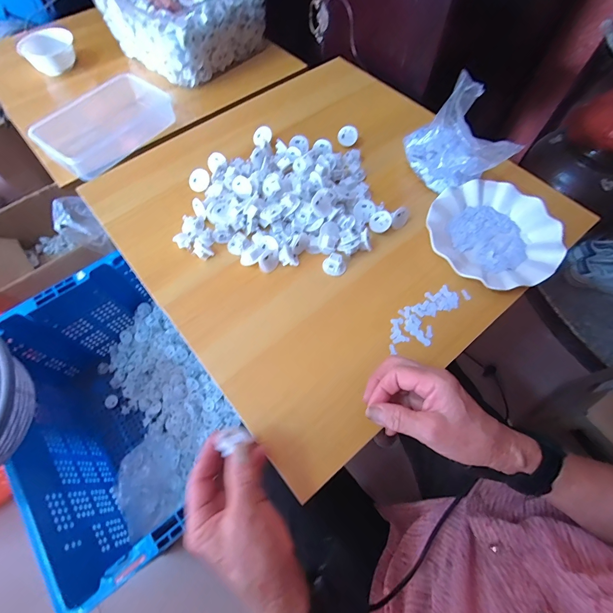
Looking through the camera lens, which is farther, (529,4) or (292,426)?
(529,4)

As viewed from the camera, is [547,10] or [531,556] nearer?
[531,556]

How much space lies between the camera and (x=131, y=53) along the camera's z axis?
2.564 ft

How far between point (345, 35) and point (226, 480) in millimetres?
894

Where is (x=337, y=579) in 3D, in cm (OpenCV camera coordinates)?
(3.8, 32.8, 39.8)

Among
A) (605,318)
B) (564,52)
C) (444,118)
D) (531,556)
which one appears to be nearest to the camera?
(531,556)

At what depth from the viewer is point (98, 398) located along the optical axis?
91.7 centimetres

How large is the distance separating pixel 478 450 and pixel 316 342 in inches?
8.67

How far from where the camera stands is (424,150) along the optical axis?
52.6cm

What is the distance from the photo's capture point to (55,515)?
0.587 m

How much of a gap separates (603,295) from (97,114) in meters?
1.412

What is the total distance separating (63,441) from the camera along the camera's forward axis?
0.744 meters

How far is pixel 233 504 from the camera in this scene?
0.921 ft

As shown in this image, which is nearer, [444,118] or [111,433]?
[444,118]

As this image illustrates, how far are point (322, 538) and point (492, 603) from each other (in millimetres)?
201

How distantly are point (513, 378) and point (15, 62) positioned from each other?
1.510 m

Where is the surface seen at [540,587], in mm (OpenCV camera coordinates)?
(209, 251, 297)

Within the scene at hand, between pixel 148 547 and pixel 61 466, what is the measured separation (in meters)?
0.312

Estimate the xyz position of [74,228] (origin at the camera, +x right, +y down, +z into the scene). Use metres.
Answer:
(-0.578, -0.195, 0.828)

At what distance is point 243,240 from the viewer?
1.580ft

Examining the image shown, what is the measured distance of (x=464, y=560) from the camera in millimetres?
339

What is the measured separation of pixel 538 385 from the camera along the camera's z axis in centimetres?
92.9

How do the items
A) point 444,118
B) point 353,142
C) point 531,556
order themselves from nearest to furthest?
1. point 531,556
2. point 444,118
3. point 353,142
